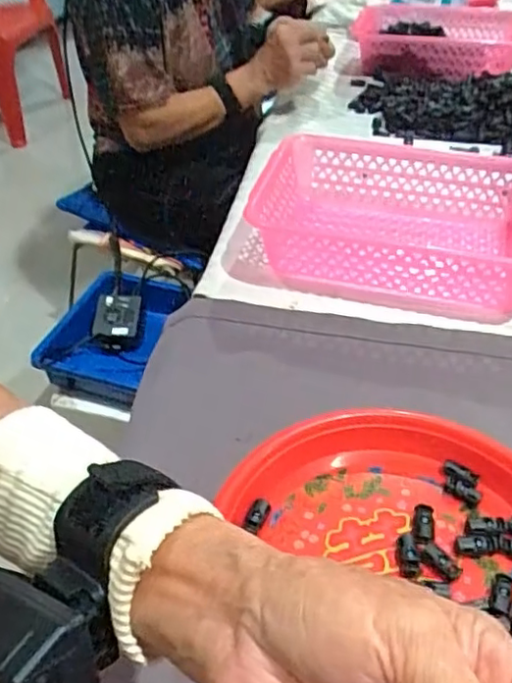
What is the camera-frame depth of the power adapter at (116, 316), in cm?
103.2
